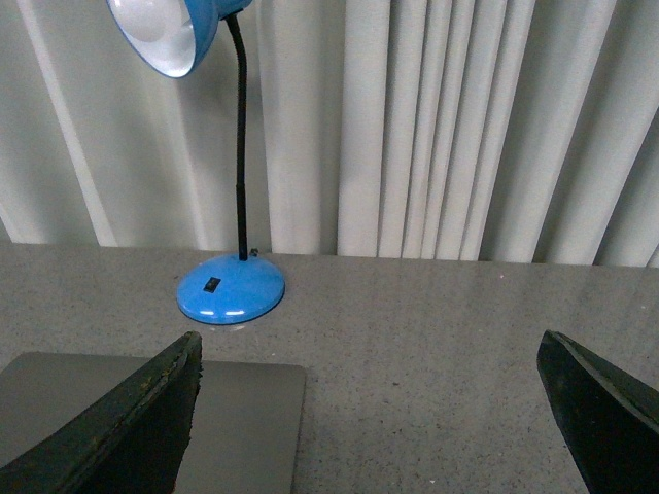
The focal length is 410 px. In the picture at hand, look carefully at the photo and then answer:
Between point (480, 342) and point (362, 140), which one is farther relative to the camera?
point (362, 140)

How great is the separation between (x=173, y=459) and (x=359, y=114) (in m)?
0.477

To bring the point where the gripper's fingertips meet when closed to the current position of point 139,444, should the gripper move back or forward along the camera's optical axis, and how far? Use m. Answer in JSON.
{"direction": "back", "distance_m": 0.028}

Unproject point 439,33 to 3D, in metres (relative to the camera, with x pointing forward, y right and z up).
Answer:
(0.446, 0.119, 0.239)

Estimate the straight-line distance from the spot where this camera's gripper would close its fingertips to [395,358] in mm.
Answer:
360

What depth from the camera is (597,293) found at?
21.54 inches

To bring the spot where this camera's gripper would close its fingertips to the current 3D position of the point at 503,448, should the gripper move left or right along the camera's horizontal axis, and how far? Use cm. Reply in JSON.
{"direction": "right", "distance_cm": 14.2}

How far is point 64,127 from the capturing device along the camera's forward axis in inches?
21.03

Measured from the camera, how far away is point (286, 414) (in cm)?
37.4

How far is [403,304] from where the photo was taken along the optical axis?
0.524 meters

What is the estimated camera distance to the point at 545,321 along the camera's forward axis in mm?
496

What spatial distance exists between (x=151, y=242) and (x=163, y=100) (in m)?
0.239

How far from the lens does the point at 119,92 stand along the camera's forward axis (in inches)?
21.45

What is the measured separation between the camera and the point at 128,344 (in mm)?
459

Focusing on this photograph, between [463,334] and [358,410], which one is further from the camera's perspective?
[463,334]

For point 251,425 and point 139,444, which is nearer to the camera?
point 139,444

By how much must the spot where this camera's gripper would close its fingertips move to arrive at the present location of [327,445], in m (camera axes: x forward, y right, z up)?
(0.255, -0.010, -0.146)

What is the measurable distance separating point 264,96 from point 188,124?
104 mm

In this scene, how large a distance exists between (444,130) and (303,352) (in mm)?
318

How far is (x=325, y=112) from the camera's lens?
0.540 metres

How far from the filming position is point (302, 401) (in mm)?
388

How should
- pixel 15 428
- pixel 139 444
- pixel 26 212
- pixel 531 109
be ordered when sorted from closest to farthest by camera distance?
pixel 139 444 < pixel 15 428 < pixel 531 109 < pixel 26 212

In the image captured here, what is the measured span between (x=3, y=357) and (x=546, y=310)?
2.084 ft

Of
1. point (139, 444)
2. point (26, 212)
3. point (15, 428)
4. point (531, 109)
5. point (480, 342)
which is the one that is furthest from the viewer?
point (26, 212)

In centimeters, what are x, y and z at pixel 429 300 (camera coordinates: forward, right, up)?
(53.2, 13.0, -6.3)

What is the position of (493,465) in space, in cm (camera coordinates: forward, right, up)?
(33.8, 13.6, -17.8)

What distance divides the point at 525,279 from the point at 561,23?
0.320 metres
